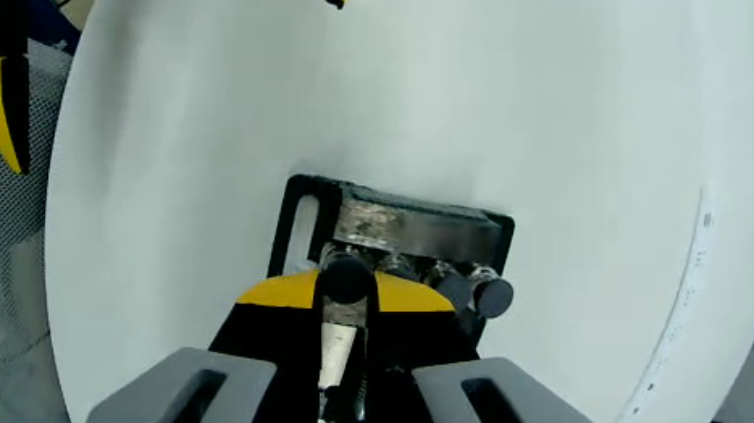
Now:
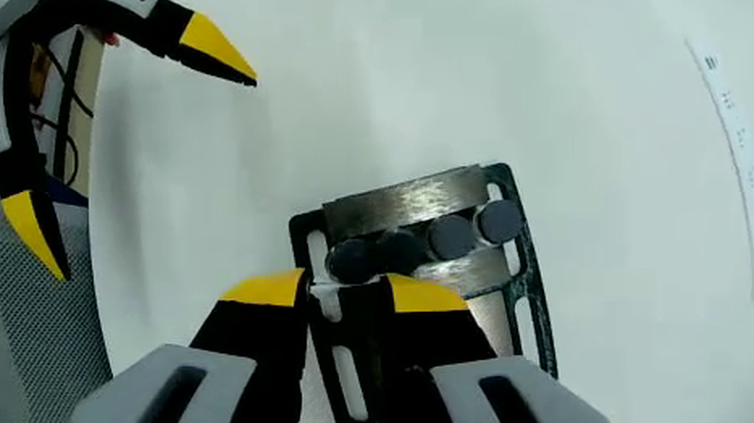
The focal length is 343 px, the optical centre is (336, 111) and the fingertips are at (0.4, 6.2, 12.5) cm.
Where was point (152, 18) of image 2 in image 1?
out of view
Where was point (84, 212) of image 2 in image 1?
[67, 60]
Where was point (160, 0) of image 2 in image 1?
out of view
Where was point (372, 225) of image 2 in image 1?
[377, 239]
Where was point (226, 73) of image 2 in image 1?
out of view
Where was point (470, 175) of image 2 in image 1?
[489, 234]
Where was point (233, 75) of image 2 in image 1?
out of view
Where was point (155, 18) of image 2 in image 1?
out of view
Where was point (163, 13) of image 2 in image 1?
out of view
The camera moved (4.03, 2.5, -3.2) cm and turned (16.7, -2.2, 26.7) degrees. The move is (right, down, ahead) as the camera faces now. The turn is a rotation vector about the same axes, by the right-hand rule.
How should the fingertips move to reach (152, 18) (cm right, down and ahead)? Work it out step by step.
Match in image 1: out of view, so can't triangulate
Depth by eye ≈ 15.7 cm
Right of the camera ≈ -9.7 cm
Down from the camera ≈ -4.9 cm
Offset = (right, down, depth) − fingertips = (-9.7, -4.9, 15.7) − (0.4, 6.2, 12.5) = (-10.1, -11.1, 3.2) cm
Between the fingers? no
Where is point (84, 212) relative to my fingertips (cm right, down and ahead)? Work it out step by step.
Match in image 1: (67, 60)
Lens distortion: too large to triangulate
Depth by eye ≈ 23.7 cm
Right of the camera ≈ -22.7 cm
Down from the camera ≈ 9.1 cm
Offset = (right, down, depth) − fingertips = (-22.7, 9.1, 23.7) − (0.4, 6.2, 12.5) = (-23.1, 2.9, 11.2) cm
Between the fingers? no
